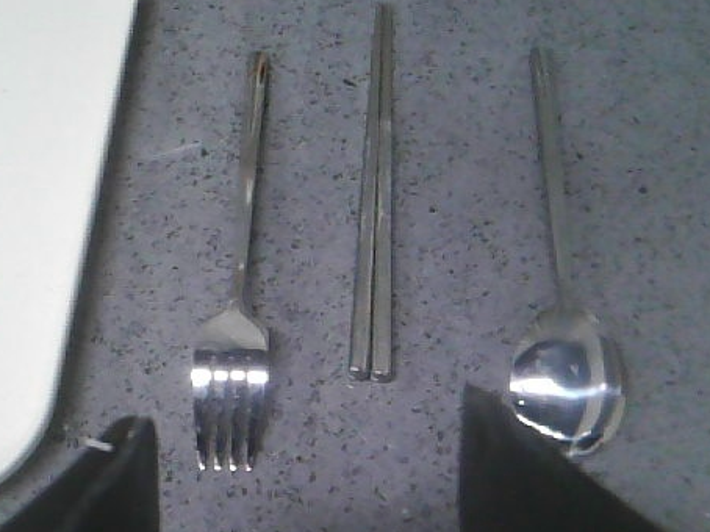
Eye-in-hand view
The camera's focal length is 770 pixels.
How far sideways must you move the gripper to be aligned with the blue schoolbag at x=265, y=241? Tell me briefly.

This photo doesn't show any blue schoolbag.

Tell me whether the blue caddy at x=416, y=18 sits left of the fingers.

This image doesn't seem to have a blue caddy in it.

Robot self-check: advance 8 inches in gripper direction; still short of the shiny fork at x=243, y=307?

no

